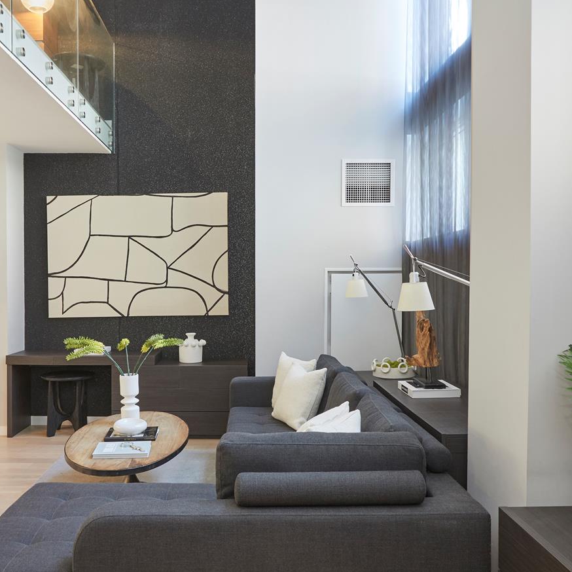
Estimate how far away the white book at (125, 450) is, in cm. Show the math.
Edges: (93, 450), (150, 449)
Real span ≈ 32.6 cm
Apparent span = √((150 − 93)² + (450 − 449)²) = 57 px
Focal length ≈ 610 px
Depth = focal length × real span ÷ apparent span = 610 × 32.6 ÷ 57 = 348.9 cm
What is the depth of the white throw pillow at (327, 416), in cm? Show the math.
Edges: (297, 431), (349, 407)
Real span ≈ 28.9 cm
Apparent span = √((349 − 297)² + (431 − 407)²) = 57 px
Depth = focal length × real span ÷ apparent span = 610 × 28.9 ÷ 57 = 309.3 cm
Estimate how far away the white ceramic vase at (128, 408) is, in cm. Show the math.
Edges: (136, 373), (128, 436)
Real span ≈ 39.7 cm
Apparent span = √((136 − 128)² + (436 − 373)²) = 64 px
Depth = focal length × real span ÷ apparent span = 610 × 39.7 ÷ 64 = 378.4 cm
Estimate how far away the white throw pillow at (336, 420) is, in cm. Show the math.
Edges: (310, 430), (361, 430)
Real span ≈ 23.1 cm
Apparent span = 361 − 310 = 51 px
Depth = focal length × real span ÷ apparent span = 610 × 23.1 ÷ 51 = 276.3 cm
